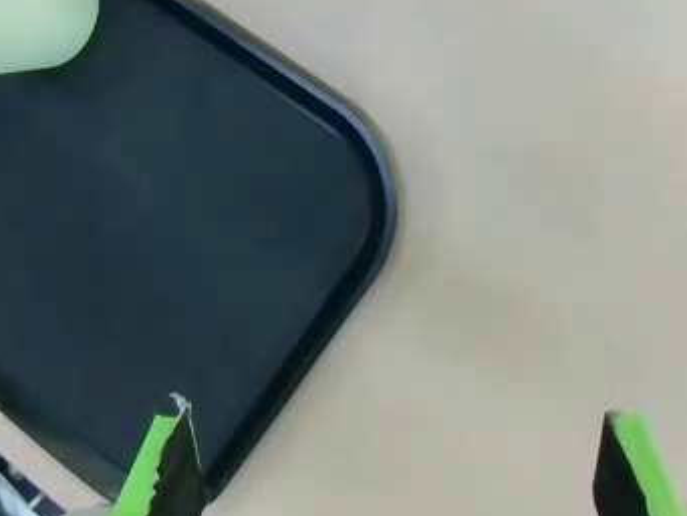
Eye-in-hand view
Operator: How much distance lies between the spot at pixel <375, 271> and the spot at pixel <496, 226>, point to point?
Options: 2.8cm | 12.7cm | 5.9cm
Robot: 5.9cm
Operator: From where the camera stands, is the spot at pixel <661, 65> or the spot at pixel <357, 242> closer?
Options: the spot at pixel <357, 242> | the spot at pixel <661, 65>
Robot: the spot at pixel <661, 65>
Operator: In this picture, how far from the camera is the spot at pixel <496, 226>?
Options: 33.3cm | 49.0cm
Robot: 33.3cm
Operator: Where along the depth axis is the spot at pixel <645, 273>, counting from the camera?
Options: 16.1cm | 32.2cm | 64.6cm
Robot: 32.2cm
